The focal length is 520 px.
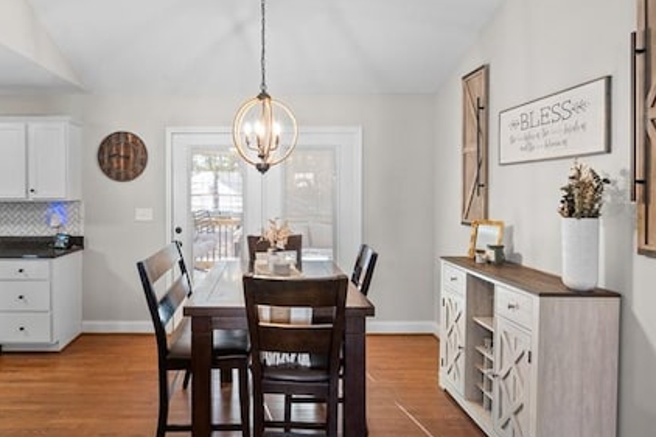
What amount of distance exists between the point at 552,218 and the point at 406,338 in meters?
2.32

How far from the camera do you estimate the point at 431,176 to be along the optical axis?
5199 mm

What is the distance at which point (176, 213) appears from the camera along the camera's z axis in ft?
16.3

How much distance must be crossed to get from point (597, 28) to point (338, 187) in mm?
2715

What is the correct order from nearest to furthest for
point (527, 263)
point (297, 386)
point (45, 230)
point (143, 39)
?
point (297, 386) < point (527, 263) < point (143, 39) < point (45, 230)

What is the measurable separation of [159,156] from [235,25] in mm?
1564

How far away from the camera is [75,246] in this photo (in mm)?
4804

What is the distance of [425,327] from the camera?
5246 millimetres

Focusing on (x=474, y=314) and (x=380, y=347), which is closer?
(x=474, y=314)

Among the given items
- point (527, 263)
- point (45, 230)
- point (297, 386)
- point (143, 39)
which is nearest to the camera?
point (297, 386)

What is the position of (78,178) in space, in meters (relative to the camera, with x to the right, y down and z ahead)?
(-2.39, -0.39, 4.78)

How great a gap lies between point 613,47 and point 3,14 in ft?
11.6

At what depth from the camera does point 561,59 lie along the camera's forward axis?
309 cm

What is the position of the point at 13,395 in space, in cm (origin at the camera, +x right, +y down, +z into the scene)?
(-217, 122, 343)

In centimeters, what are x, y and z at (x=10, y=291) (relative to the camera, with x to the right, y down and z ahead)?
(-269, 62, 418)

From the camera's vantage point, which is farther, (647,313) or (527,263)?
(527,263)

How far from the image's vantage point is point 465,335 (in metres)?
3.41

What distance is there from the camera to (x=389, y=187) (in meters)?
5.16

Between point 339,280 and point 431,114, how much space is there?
3366 millimetres

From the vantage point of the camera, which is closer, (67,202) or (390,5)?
(390,5)

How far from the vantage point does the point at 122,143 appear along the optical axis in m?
4.86

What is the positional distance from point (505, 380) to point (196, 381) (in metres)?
1.60

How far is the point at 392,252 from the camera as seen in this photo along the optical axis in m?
5.20
